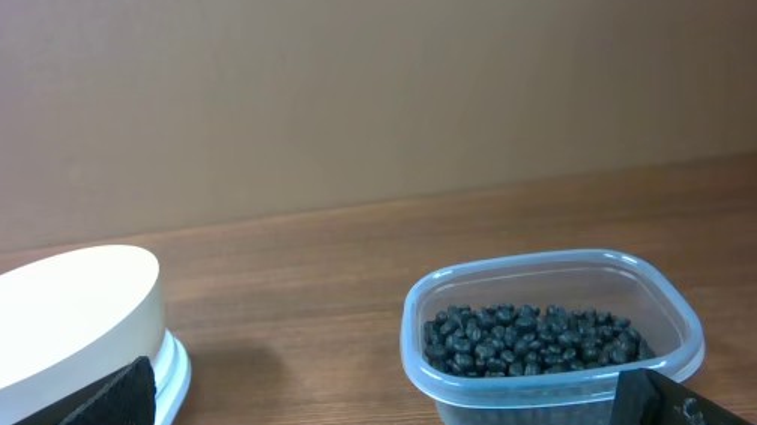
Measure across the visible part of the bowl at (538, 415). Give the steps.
Physical size ≈ 15.1 cm
Opposite edges: (404, 368), (701, 336)
Size in the image = √((701 - 404)² + (368 - 336)²) = 299 px
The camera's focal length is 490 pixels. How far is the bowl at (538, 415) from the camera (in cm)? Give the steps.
Distance = focal length × physical size / size in the image = 490 × 15.1 / 299 = 24.7 cm
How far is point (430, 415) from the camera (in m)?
0.317
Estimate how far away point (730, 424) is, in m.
0.070
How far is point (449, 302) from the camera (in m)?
0.331
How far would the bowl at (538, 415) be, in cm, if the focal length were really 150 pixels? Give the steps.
Distance = focal length × physical size / size in the image = 150 × 15.1 / 299 = 7.6 cm
